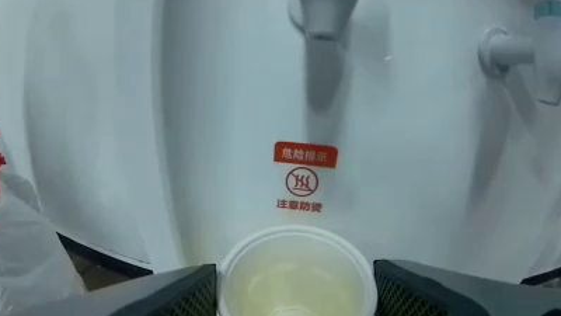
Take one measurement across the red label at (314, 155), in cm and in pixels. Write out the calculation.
Real size ≈ 3.4 cm
Endpoints: (273, 150), (337, 158)
Size in pixels = √((337 − 273)² + (158 − 150)²) = 64 px
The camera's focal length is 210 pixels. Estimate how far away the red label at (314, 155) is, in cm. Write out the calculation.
Depth = focal length × real size ÷ size in pixels = 210 × 3.4 ÷ 64 = 11.2 cm
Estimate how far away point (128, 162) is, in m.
0.09
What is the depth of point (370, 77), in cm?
9.7
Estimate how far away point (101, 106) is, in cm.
24.8
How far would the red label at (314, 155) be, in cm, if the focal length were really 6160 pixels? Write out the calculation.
Depth = focal length × real size ÷ size in pixels = 6160 × 3.4 ÷ 64 = 327.2 cm
